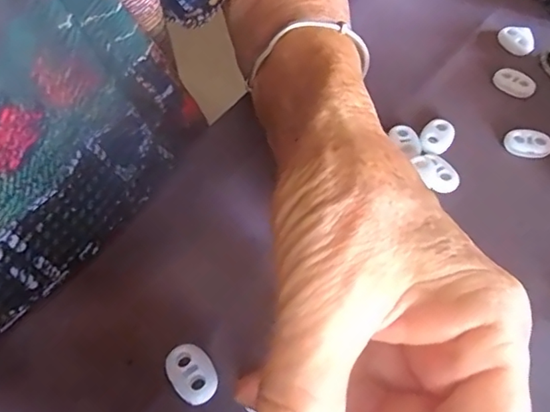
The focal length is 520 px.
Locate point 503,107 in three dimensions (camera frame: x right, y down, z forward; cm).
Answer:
(12.5, -5.4, 27.1)

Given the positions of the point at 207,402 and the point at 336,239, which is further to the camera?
the point at 207,402

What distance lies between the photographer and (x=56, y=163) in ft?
0.67

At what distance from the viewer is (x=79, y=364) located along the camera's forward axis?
20.8 cm

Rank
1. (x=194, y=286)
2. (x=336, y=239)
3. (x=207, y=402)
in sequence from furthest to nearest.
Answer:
(x=194, y=286) > (x=207, y=402) > (x=336, y=239)

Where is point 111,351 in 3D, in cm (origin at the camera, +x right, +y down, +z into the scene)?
(-6.2, 5.5, 20.7)

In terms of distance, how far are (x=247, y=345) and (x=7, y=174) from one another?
106 millimetres

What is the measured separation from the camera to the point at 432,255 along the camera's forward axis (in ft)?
0.45

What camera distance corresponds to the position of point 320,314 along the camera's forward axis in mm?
126

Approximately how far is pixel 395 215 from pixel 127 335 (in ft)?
0.40

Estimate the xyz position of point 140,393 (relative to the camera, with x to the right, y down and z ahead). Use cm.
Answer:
(-4.8, 6.8, 19.9)

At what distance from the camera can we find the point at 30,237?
0.677ft

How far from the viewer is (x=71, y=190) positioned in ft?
0.70

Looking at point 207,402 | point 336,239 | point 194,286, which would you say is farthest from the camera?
point 194,286

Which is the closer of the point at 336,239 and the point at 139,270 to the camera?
the point at 336,239

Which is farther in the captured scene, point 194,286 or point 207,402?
point 194,286

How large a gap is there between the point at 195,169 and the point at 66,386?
0.11 m

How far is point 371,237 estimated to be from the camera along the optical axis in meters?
0.14

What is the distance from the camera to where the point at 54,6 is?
18.0cm

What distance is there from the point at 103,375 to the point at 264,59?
0.14 m

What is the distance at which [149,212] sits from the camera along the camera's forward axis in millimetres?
243

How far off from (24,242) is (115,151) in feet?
0.17
